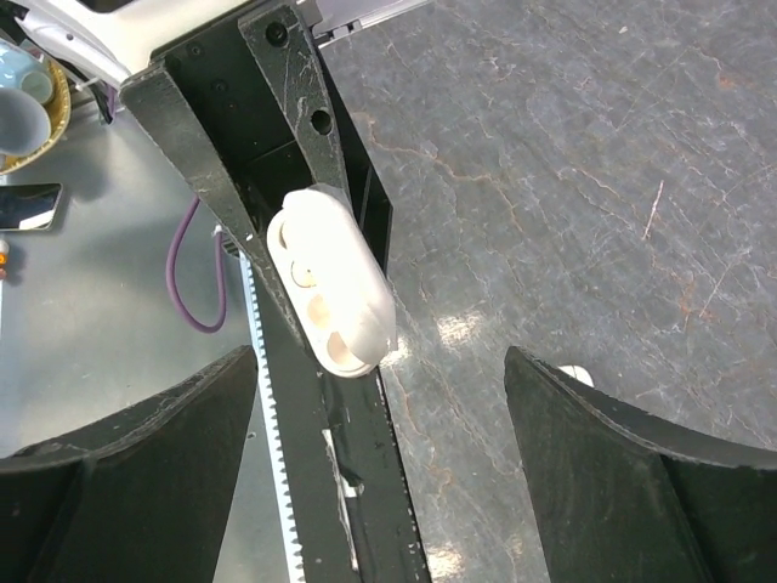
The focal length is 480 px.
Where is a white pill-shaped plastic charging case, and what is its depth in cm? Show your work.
Position in the image: (338, 292)
Opposite edges: (294, 190), (372, 368)
Size in pixels = sqrt((372 - 294)^2 + (368 - 190)^2) = 194 px
True size ≈ 6.6 cm
Distance = focal length * true size / size in pixels = 480 * 6.6 / 194 = 16.3 cm
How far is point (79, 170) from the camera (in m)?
0.660
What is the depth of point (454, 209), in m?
0.522
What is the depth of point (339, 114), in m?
0.195
